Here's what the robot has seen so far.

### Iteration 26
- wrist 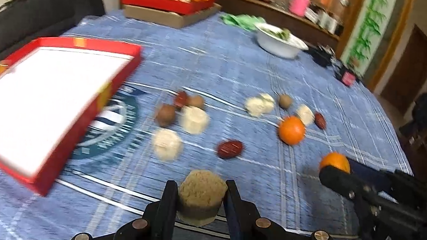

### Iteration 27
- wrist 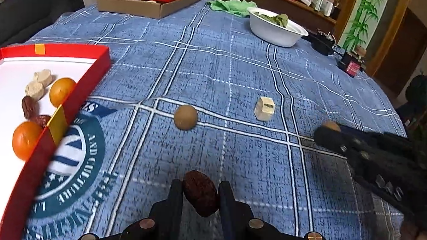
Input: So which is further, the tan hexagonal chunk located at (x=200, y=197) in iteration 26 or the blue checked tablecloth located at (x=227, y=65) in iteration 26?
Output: blue checked tablecloth
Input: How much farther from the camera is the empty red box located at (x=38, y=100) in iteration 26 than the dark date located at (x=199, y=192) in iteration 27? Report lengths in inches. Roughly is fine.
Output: 3
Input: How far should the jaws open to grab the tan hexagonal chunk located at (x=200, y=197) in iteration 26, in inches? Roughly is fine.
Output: 1
